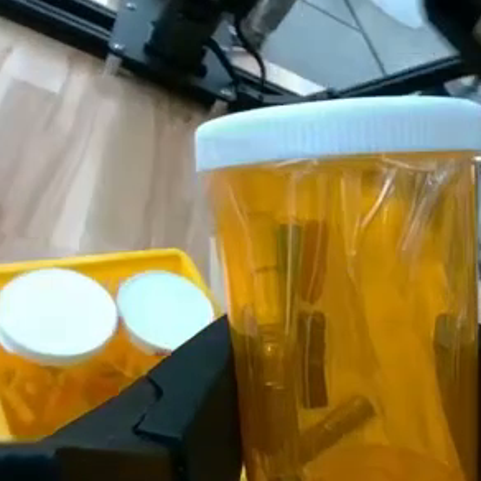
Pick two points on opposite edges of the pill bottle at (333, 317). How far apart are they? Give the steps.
Actual span ~ 3.8 cm
Opposite edges: (229, 317), (475, 317)
Span in pixels = 475 - 229 = 246 px
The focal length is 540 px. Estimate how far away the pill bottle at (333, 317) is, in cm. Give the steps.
Depth = focal length * actual span / span in pixels = 540 * 3.8 / 246 = 8.3 cm
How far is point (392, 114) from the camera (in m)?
0.073
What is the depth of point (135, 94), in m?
0.492
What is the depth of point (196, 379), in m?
0.074
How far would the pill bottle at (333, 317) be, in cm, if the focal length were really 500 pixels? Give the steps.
Depth = focal length * actual span / span in pixels = 500 * 3.8 / 246 = 7.7 cm
